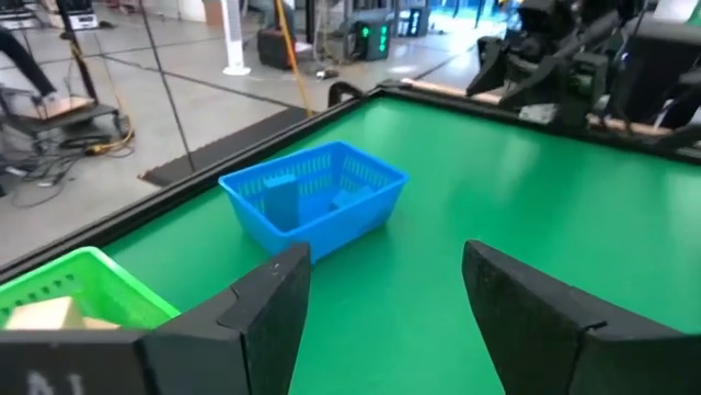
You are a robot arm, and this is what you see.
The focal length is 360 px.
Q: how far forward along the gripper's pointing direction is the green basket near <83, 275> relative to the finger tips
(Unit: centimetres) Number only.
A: 11.4
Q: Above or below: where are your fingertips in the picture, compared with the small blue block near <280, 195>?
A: Below
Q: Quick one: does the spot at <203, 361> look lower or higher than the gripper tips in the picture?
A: Lower
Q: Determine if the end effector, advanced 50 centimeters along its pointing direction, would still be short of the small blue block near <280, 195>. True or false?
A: False
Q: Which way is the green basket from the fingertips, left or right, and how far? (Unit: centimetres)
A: left: 19.8
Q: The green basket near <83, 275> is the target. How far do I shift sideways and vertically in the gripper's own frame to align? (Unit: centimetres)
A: left: 19.8 / down: 7.6
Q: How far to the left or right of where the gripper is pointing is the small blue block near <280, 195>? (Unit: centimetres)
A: left: 7.7
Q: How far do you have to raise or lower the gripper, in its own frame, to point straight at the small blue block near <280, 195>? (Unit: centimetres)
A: down: 5.1
